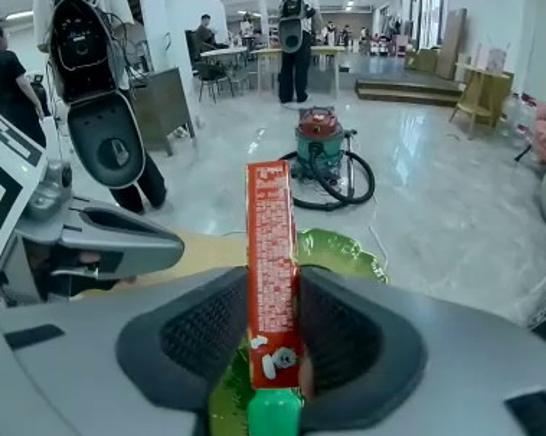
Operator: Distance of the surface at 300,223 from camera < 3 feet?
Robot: no
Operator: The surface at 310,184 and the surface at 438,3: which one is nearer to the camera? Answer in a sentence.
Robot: Out of the surface at 310,184 and the surface at 438,3, closest to the camera is the surface at 310,184.
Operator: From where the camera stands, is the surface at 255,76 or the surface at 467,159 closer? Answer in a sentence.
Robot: Between the surface at 255,76 and the surface at 467,159, the lens is nearest to the surface at 467,159.
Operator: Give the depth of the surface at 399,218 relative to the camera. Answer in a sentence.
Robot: In this image, the depth of the surface at 399,218 is roughly 3.8 feet.
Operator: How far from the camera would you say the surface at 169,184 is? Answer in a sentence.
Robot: Measured from the camera, the surface at 169,184 is 5.2 feet away.
